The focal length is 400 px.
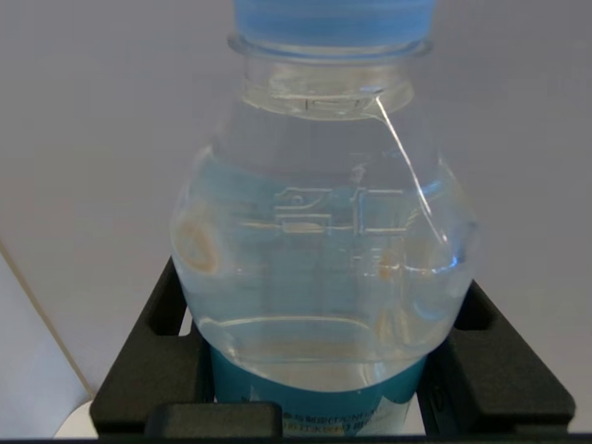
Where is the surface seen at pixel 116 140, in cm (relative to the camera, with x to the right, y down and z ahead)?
(-8.9, -4.0, 19.2)

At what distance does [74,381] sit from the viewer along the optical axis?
0.322m

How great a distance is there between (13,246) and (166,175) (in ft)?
0.446

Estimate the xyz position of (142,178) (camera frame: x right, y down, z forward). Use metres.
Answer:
(-0.079, -0.022, 0.202)

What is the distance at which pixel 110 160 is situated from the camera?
199 mm

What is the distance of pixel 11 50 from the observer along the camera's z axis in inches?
6.90

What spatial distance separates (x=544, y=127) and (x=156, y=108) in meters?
0.158

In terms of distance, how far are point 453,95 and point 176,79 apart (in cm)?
11.2

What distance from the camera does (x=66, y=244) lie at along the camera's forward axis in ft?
0.787

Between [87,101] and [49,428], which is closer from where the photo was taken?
[87,101]

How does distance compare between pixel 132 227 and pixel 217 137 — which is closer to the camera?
pixel 217 137

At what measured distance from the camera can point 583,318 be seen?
0.192m

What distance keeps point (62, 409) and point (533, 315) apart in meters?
0.342

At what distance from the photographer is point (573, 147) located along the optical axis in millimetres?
152

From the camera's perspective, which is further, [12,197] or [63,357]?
[63,357]

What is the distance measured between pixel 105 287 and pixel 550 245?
0.829 ft

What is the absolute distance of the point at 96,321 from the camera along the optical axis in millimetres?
279

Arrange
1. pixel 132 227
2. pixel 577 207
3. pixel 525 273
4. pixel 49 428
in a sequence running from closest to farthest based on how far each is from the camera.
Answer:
pixel 577 207 < pixel 525 273 < pixel 132 227 < pixel 49 428

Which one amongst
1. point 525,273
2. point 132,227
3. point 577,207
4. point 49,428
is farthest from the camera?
point 49,428

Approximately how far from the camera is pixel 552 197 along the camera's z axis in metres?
0.164

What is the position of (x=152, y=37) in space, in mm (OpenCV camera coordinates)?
(-59, -76, 161)

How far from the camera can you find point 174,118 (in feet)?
0.588

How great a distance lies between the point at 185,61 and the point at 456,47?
105mm
